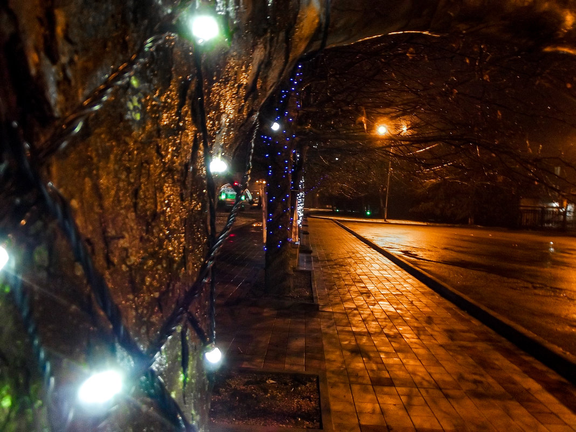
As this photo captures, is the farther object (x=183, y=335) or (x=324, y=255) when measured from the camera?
(x=324, y=255)

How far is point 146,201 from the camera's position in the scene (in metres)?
1.11

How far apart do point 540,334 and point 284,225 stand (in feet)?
15.8

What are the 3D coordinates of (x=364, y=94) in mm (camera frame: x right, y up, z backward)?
(1525, 2436, -8570)

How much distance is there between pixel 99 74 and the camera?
0.91 metres

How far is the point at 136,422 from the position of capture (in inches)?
41.5

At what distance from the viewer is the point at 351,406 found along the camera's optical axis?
434 cm

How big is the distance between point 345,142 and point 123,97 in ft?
22.2

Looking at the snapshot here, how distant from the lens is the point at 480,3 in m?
1.97

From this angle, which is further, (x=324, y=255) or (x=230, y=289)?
(x=324, y=255)

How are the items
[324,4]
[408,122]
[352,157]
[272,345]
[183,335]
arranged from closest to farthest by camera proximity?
[183,335]
[324,4]
[272,345]
[408,122]
[352,157]

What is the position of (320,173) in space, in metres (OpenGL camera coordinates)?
(1.26, 1.63, -16.58)

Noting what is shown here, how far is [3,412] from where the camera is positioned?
2.43ft

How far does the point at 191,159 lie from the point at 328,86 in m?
7.38

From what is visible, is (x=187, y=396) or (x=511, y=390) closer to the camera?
(x=187, y=396)

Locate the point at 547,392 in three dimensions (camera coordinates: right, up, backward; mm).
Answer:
(3009, -2050, -4969)

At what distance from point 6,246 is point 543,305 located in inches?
425

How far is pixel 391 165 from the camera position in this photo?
31.5 ft

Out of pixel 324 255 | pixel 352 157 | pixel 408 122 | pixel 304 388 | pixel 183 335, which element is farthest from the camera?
pixel 324 255

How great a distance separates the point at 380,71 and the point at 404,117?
92 cm

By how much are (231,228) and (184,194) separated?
0.20 metres

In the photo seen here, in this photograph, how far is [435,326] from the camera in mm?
7363

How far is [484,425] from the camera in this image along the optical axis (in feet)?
13.5
